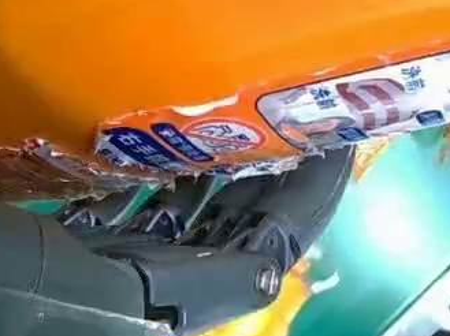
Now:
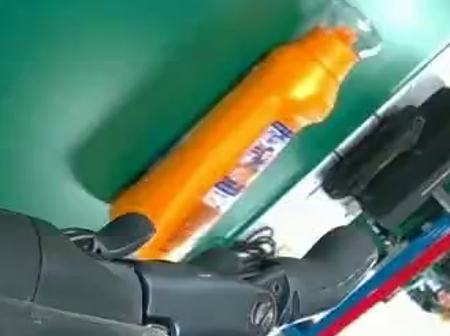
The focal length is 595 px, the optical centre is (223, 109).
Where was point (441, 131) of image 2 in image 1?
out of view
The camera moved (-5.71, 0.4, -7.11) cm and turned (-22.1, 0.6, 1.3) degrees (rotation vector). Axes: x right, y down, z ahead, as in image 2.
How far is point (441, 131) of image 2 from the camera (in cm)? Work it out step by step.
Match in image 1: out of view, so can't triangulate
Estimated depth: about 92.7 cm
